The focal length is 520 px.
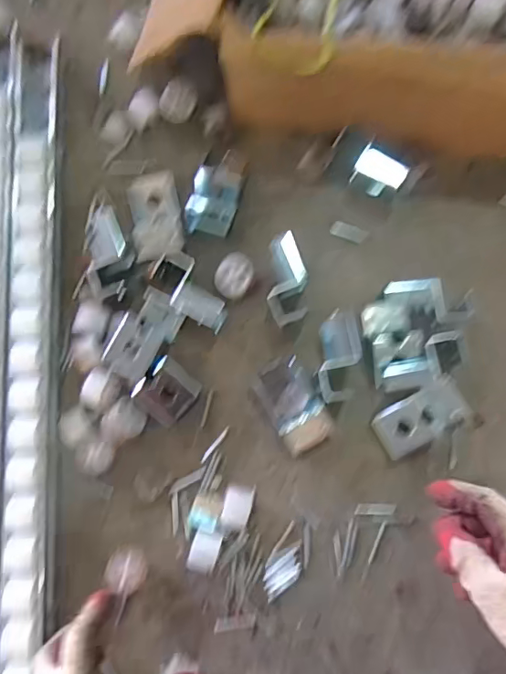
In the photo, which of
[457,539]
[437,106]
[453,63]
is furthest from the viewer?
[437,106]

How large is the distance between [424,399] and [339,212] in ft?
0.707

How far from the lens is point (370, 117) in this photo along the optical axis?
51.1cm

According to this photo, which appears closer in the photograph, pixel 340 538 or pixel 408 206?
pixel 340 538

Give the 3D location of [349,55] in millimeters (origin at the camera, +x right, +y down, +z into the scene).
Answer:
(84, -245, 449)

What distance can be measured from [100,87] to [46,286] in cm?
23.9

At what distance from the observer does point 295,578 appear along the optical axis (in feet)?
1.612

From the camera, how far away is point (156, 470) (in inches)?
20.15

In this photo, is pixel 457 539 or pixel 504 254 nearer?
pixel 457 539

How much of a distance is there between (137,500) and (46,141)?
1.253 ft

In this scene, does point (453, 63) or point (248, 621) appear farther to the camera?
point (248, 621)

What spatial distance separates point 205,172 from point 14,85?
230 mm

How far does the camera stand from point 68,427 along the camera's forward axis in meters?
0.510

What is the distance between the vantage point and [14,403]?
49.1 centimetres

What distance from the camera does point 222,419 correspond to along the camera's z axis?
0.521 metres

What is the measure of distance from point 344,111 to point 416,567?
44.8cm

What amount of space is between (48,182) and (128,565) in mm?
386

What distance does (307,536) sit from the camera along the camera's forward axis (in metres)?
0.497

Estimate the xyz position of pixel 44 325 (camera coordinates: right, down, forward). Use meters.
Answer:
(-0.203, -0.011, 0.502)

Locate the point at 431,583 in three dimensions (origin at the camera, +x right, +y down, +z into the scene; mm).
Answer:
(168, 232, 486)

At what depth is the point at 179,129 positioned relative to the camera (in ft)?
1.832

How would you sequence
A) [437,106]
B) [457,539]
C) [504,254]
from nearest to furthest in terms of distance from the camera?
1. [457,539]
2. [437,106]
3. [504,254]

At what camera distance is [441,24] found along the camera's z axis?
19.32 inches
